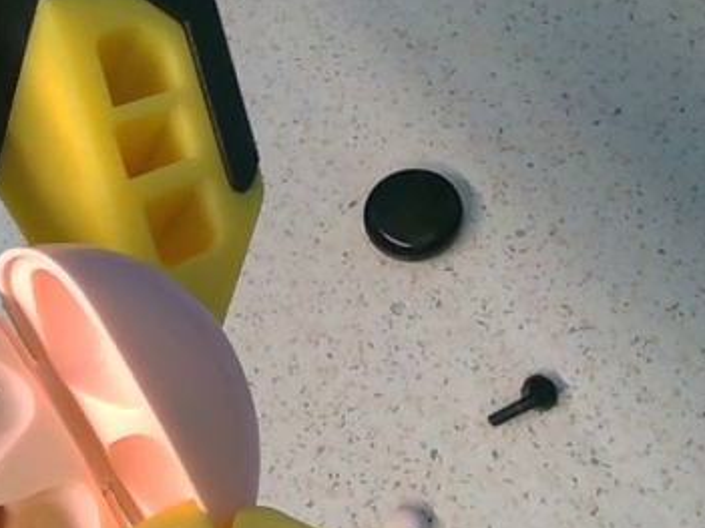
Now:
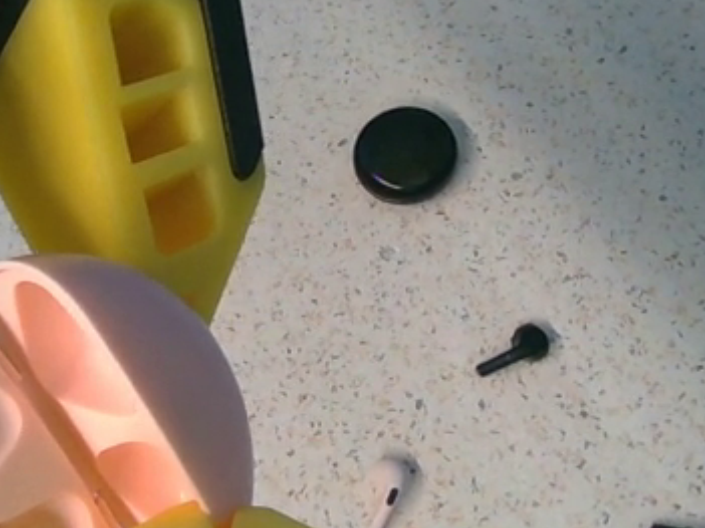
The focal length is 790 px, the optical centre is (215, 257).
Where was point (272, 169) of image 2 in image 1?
[285, 226]
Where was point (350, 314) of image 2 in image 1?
[364, 367]
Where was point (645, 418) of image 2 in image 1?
[655, 465]
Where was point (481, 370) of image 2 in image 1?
[492, 420]
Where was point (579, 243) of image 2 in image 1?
[583, 296]
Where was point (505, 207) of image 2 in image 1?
[510, 263]
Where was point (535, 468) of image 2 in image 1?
[549, 516]
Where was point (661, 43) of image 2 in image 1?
[653, 105]
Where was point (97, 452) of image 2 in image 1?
moved
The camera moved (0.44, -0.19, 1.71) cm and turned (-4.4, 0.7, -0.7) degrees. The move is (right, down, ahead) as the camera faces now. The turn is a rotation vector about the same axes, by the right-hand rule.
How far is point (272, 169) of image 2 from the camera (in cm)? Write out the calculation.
In image 1: (285, 226)
Lens distortion: small
Without the rotation = (285, 226) rotated by (4.4, -0.7, 0.7) degrees = (276, 166)
Parallax in x = 276 - 272 = 4 px, too small to triangulate
Depth by eye ≈ 40.5 cm
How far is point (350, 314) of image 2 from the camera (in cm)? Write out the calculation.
In image 1: (364, 367)
Lens distortion: small
Without the rotation = (364, 367) rotated by (4.4, -0.7, 0.7) degrees = (352, 307)
Parallax in y = 307 - 314 = -7 px, too small to triangulate
Depth by eye ≈ 36.9 cm
